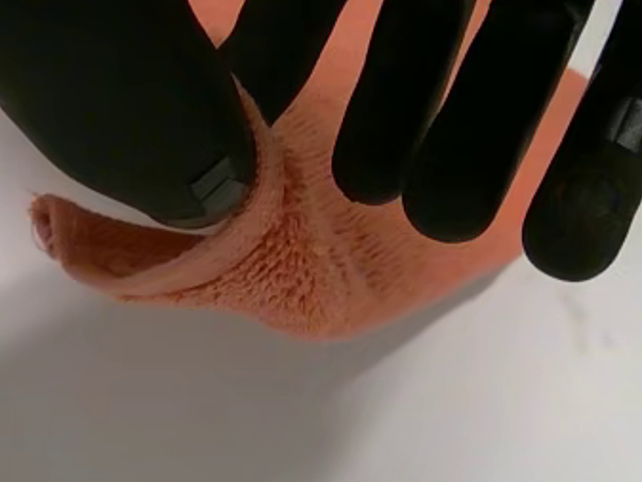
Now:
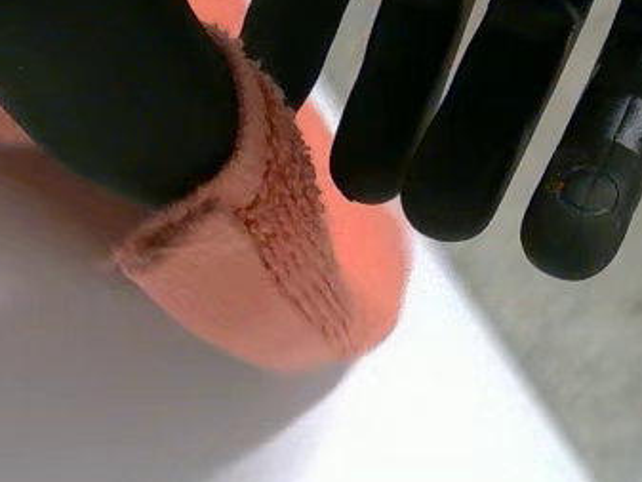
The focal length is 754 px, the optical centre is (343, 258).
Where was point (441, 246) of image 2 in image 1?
out of view
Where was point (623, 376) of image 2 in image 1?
out of view
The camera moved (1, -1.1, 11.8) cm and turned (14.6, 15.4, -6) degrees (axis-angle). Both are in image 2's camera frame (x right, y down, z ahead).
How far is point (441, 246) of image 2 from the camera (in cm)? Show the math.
In image 1: out of view, so can't triangulate
Depth by eye ≈ 60.3 cm
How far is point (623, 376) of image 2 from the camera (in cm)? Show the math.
In image 1: out of view, so can't triangulate
Depth by eye ≈ 56.2 cm
